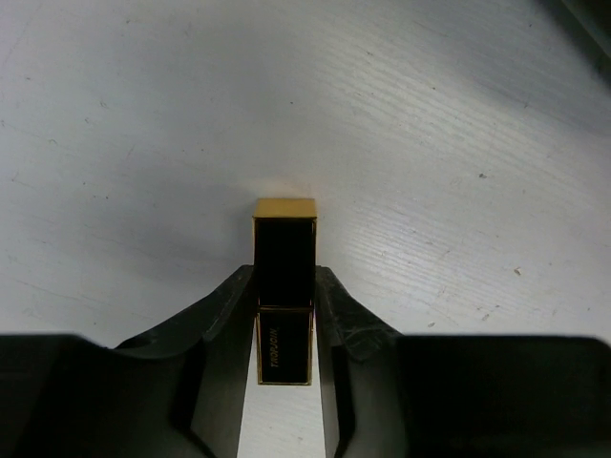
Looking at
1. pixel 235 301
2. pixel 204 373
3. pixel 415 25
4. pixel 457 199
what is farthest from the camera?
pixel 457 199

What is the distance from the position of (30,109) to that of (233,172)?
0.08 meters

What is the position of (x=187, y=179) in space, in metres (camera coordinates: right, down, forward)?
(-0.044, -0.021, 0.149)

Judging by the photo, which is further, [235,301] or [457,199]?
[457,199]

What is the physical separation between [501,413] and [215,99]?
13.4 centimetres

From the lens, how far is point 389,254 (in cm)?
15.9

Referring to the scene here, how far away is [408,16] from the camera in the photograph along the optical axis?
0.13 m

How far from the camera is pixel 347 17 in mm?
128

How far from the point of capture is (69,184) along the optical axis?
0.492 ft

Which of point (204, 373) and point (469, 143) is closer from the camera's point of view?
point (204, 373)

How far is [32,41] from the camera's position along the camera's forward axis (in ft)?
0.43

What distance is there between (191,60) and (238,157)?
0.124ft

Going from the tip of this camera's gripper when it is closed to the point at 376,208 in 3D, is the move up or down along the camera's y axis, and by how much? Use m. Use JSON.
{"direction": "up", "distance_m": 0.026}

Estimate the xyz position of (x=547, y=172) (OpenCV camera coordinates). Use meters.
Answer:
(0.098, -0.024, 0.145)

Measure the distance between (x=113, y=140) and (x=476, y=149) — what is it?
0.459ft

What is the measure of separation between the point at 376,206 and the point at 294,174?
0.116 feet

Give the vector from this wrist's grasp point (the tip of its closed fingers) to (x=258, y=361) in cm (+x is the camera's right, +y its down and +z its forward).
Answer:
(-1.1, 3.5, 0.0)

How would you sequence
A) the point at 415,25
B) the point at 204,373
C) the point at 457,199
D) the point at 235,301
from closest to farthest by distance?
1. the point at 204,373
2. the point at 235,301
3. the point at 415,25
4. the point at 457,199

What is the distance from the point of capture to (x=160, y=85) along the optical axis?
136 mm

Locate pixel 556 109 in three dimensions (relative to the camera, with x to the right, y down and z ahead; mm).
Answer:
(95, -46, 137)

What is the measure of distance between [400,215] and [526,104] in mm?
61

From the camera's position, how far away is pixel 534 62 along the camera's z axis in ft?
0.43

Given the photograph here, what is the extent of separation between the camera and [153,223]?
155mm

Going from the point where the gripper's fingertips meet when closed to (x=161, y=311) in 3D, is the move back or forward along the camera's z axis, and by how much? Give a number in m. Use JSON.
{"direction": "forward", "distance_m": 0.021}

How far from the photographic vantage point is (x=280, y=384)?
153 millimetres

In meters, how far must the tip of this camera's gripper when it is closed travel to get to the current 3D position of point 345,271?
0.03
